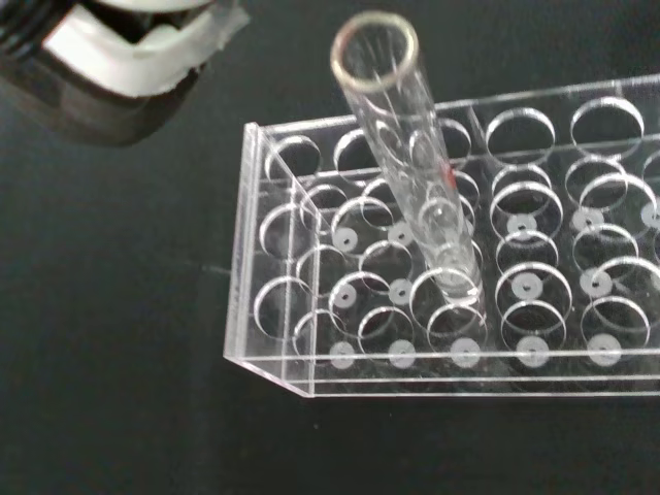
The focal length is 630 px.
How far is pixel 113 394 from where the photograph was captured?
0.904 feet

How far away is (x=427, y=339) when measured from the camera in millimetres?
243

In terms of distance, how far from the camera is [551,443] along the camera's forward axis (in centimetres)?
22.0

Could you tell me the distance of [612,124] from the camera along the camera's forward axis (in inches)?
9.93

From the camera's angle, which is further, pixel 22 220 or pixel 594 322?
pixel 22 220

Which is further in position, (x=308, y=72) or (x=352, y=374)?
(x=308, y=72)

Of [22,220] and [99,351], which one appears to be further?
[22,220]

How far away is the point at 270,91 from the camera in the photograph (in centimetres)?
30.9

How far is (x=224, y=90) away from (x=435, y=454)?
0.657ft

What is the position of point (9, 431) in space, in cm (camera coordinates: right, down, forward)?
(-14.4, 8.2, 28.4)

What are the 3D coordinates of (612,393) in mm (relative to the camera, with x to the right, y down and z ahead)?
(97, 50, 220)

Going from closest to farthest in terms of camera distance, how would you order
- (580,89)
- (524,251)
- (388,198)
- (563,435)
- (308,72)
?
(580,89) → (563,435) → (524,251) → (388,198) → (308,72)

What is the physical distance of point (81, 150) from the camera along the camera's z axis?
13.02 inches

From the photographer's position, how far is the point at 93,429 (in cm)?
27.2

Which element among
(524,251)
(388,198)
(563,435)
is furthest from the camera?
(388,198)

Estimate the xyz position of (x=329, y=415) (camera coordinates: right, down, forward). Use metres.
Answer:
(-0.001, 0.065, 0.246)

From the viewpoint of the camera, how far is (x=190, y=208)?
0.299m

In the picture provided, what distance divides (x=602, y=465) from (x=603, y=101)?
120 millimetres

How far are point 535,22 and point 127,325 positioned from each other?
0.744 ft

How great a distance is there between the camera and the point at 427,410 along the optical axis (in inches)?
9.28

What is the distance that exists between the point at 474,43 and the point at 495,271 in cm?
11.0

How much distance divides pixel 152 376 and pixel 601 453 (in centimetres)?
17.9

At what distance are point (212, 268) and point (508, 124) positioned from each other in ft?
0.467
